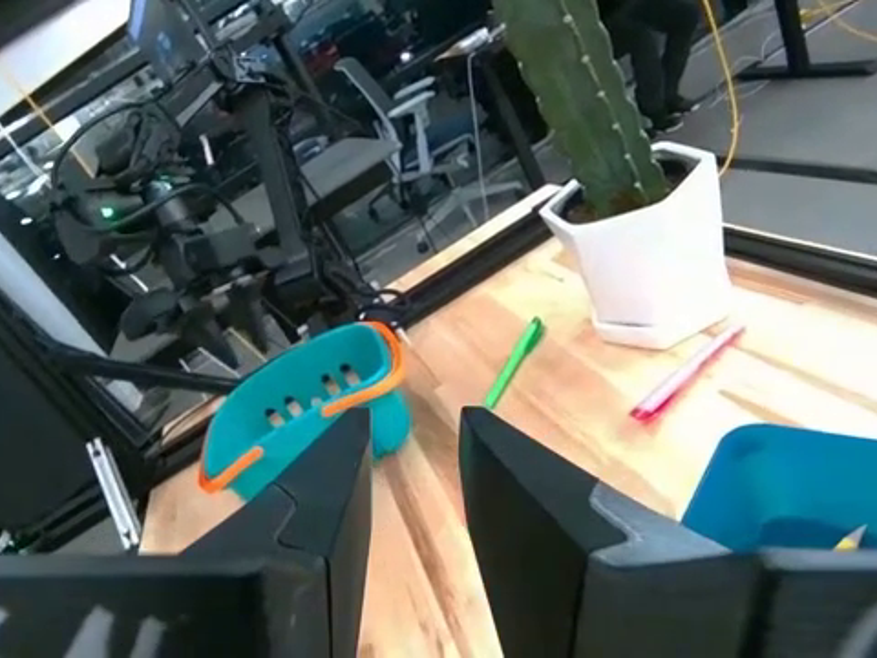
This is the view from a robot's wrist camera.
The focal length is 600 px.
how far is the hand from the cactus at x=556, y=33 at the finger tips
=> The straight-line distance between the gripper tips and the cactus at x=556, y=33 is 16.6 in.
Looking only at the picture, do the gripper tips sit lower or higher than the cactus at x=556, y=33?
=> The gripper tips are lower in the picture.
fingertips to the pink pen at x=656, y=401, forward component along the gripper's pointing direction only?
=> The remaining forward travel before the fingers are even with the pink pen at x=656, y=401 is 12.9 in.
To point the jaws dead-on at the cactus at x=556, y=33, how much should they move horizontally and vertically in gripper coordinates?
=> Aligning the claw with the cactus at x=556, y=33 in the tool frame takes 5.1 in to the right and 4.2 in up.
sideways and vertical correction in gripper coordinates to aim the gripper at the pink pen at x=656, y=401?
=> Aligning the claw with the pink pen at x=656, y=401 in the gripper's own frame takes 8.7 in to the right and 6.5 in down.
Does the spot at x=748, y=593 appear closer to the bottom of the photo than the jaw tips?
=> Yes.
